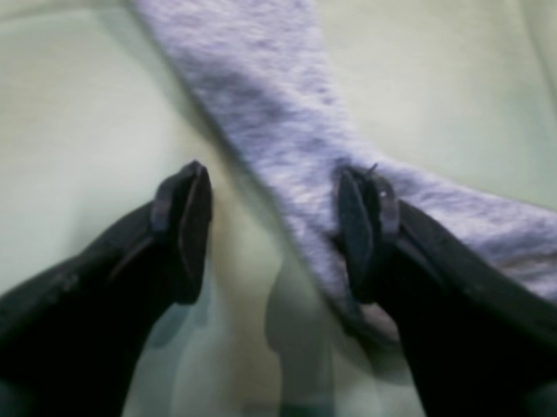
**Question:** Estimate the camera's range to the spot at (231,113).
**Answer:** I'd say 123 millimetres.

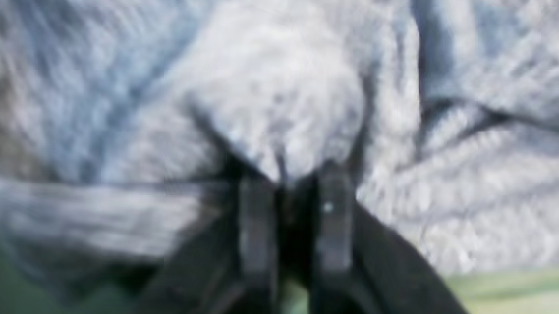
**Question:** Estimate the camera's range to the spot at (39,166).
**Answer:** I'd say 115 millimetres.

